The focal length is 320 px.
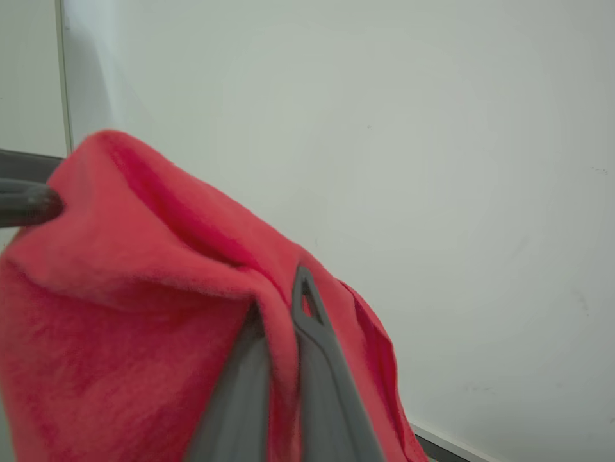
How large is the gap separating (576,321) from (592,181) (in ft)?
0.59

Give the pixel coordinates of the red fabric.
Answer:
(138, 308)

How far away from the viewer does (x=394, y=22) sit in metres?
0.44

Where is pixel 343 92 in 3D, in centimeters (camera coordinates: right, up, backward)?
(5.2, 20.6, -48.5)

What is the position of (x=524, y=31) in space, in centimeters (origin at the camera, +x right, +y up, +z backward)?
(25.4, 23.4, -38.3)

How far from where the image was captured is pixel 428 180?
1.497ft

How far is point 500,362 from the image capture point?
0.45m

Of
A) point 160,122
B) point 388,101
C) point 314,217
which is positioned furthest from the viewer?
point 160,122

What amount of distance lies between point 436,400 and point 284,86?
572 millimetres

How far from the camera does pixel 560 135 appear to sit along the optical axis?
383mm

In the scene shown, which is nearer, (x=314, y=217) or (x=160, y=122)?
(x=314, y=217)

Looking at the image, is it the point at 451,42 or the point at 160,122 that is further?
the point at 160,122

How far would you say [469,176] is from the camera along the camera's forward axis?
43.3 cm

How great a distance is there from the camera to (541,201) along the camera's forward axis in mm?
403

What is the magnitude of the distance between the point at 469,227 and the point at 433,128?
0.14 metres

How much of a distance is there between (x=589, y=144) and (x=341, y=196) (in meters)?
0.31

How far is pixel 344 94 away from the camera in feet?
1.59

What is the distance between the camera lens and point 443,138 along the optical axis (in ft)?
1.44
